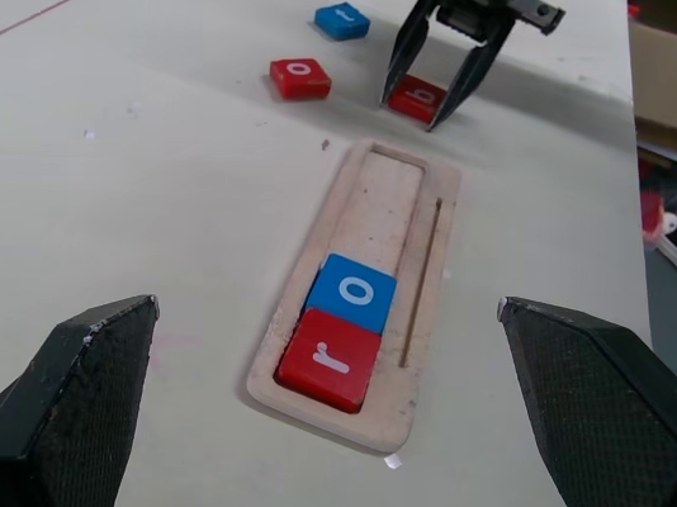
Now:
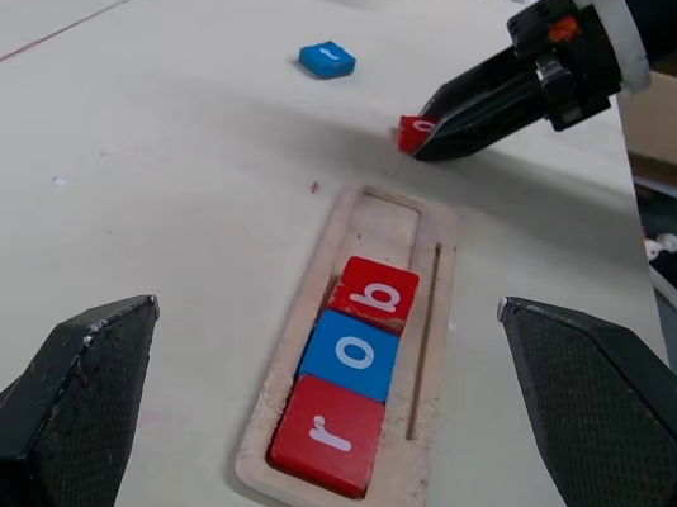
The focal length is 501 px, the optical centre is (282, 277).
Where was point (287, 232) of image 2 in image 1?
[297, 185]
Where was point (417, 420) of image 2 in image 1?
[409, 351]
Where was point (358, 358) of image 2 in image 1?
[359, 295]
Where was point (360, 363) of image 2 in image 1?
[361, 300]
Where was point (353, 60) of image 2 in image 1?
[367, 21]
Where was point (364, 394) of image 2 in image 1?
[363, 326]
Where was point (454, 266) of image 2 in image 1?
[453, 220]
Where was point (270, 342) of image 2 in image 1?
[280, 281]
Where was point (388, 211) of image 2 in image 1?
[394, 167]
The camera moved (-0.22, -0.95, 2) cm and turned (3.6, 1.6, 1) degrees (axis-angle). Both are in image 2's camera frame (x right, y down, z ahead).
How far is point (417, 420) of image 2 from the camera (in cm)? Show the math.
Same point in image 1: (409, 351)
Lens distortion: small
Without the rotation = (409, 351) rotated by (-3.6, -1.6, -1) degrees = (397, 381)
Shift in y = 381 - 420 = -39 px
Pixels from centre = 381 - 277 = 104 px
Depth = (focal length * move down - pixels from centre * move ahead) / shift = (501 * (-0.95) - 104 * 2) / (-39) = (-475.95 - 208) / (-39) = -683.95 / (-39) = 17.5 cm
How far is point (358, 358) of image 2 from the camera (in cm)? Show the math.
Same point in image 1: (359, 295)
Lens distortion: small
Without the rotation = (359, 295) rotated by (-3.6, -1.6, -1) degrees = (346, 325)
Shift in y = 325 - 358 = -33 px
Pixels from centre = 325 - 277 = 48 px
Depth = (focal length * move down - pixels from centre * move ahead) / shift = (501 * (-0.95) - 48 * 2) / (-33) = (-475.95 - 96) / (-33) = -571.95 / (-33) = 17.3 cm
